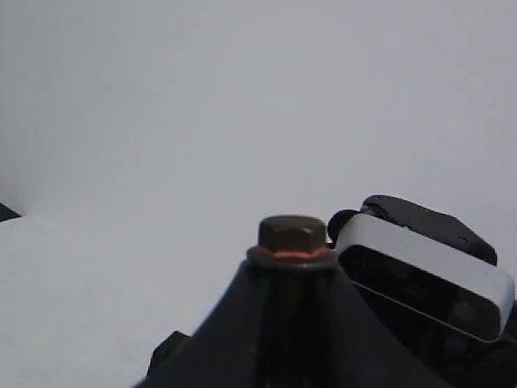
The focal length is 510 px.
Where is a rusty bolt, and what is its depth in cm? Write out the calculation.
Position in the image: (285, 236)
Edge pixels: (259, 235), (325, 235)
Apparent size = 325 − 259 = 66 px
Actual size ≈ 1.4 cm
Distance from the camera = focal length × actual size / apparent size = 510 × 1.4 / 66 = 10.8 cm
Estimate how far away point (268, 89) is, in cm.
70.0
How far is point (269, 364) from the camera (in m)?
0.104
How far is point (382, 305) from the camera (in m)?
0.231
